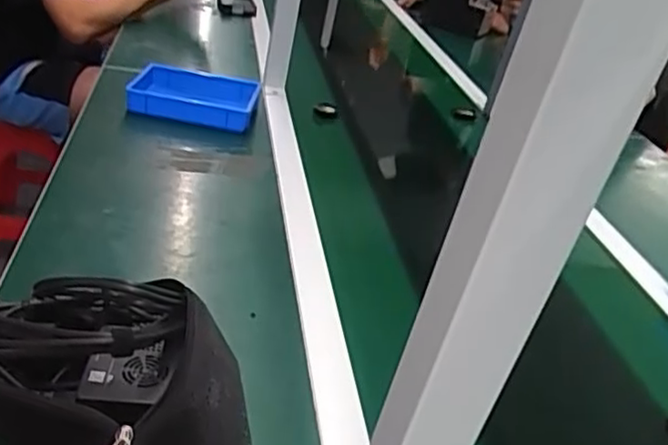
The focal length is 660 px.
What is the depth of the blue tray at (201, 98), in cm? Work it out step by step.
Edge pixels: (126, 84), (254, 110)
Real size: about 21.6 cm
Size in pixels = sqrt((254 - 126)^2 + (110 - 84)^2) = 131 px
Depth = focal length * real size / size in pixels = 660 * 21.6 / 131 = 108.8 cm
